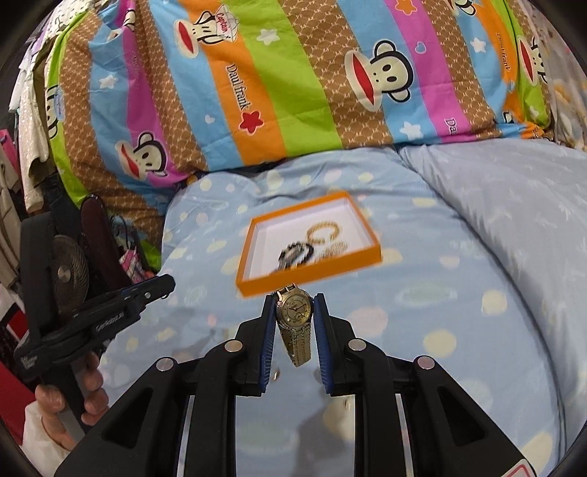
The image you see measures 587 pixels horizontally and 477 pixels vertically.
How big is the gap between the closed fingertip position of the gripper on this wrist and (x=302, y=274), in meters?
0.172

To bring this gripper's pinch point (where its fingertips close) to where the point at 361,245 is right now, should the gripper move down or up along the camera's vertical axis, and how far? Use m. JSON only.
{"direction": "up", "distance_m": 0.039}

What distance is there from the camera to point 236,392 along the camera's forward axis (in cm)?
6.4

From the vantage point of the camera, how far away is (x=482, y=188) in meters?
0.290

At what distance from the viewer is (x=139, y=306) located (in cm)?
13.8

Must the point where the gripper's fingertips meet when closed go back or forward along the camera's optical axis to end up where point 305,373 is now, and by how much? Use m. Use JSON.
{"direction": "forward", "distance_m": 0.072}

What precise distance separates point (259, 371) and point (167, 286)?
16.6cm

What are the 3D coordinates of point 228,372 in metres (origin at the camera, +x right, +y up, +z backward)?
(-0.022, -0.041, -0.064)

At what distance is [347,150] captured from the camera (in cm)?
54.3

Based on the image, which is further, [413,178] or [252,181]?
[252,181]

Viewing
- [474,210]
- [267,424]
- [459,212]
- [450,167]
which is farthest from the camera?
[450,167]

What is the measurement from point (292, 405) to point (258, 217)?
376 millimetres

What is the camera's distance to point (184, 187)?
27.66 inches

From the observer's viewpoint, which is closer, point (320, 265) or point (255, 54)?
point (320, 265)

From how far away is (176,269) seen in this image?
472 mm

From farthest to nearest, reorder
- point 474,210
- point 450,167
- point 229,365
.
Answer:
point 450,167, point 474,210, point 229,365

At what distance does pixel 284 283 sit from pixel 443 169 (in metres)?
0.396

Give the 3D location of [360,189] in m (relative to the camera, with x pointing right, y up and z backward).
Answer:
(0.138, 0.119, -0.452)

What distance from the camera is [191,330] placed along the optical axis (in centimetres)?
29.9

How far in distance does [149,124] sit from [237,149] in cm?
35.5

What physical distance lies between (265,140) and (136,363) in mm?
594

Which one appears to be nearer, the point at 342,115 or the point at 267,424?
the point at 267,424

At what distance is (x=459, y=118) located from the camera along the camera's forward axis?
17.82 inches

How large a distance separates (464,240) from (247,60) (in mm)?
653

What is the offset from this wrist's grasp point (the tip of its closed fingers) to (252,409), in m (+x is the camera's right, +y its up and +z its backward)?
(-0.043, -0.124, -0.051)

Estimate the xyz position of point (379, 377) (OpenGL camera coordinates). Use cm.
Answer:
(2.7, -4.2, -6.0)

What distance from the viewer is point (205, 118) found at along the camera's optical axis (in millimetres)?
562
